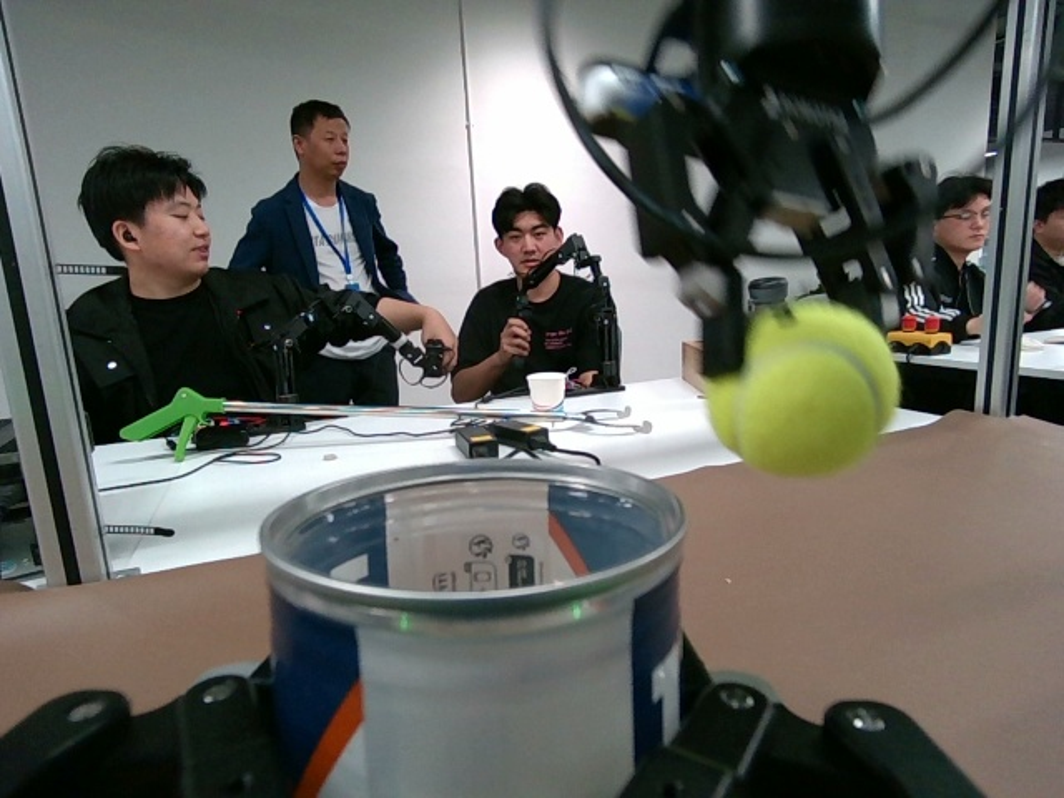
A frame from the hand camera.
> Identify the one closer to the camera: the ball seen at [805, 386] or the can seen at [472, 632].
The can.
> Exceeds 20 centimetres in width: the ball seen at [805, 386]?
No.
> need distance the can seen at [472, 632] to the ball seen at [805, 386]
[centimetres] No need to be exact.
20 centimetres.
